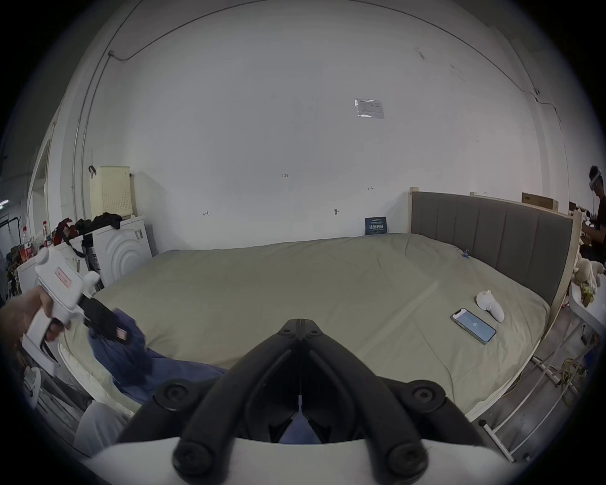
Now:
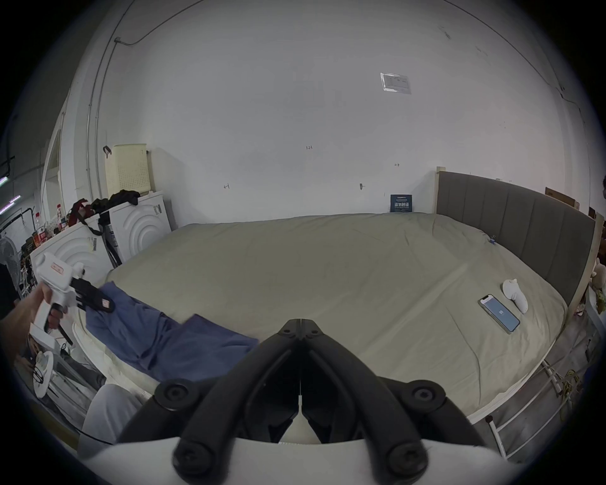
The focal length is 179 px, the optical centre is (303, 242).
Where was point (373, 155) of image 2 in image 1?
[346, 181]
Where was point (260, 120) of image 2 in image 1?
[238, 148]
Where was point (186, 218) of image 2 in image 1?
[167, 244]
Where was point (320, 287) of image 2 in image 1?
[292, 314]
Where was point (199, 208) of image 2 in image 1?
[179, 234]
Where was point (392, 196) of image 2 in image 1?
[367, 219]
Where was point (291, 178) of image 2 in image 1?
[268, 206]
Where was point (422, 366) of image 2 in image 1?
hidden
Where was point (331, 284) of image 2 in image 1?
[303, 310]
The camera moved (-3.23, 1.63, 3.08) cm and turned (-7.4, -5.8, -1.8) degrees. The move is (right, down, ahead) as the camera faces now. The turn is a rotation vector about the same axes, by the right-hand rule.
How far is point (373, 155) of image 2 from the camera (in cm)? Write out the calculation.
In image 1: (346, 181)
Lens distortion: too large to triangulate
Estimated depth ~ 105.8 cm
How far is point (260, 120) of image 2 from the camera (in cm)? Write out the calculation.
In image 1: (238, 148)
Lens distortion: too large to triangulate
Estimated depth ~ 102.2 cm
